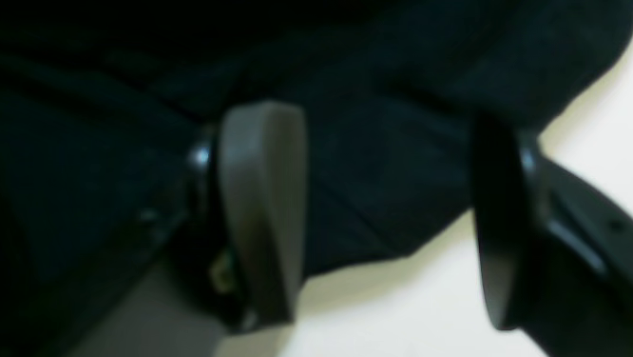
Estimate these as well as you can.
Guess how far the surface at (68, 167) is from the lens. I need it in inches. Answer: 7.3 inches
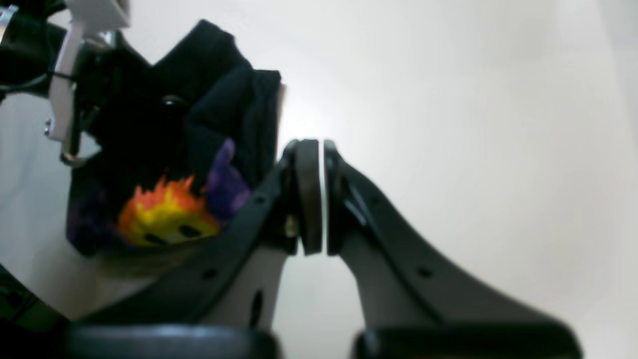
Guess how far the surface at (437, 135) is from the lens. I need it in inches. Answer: 9.9 inches
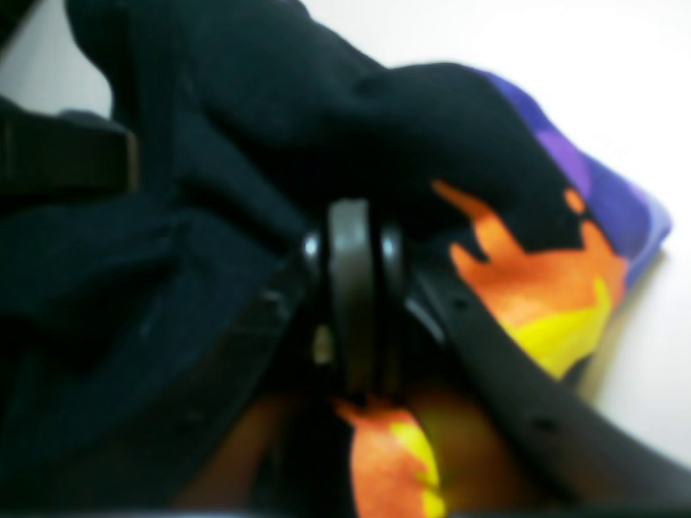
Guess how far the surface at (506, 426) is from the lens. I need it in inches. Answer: 2.2 inches
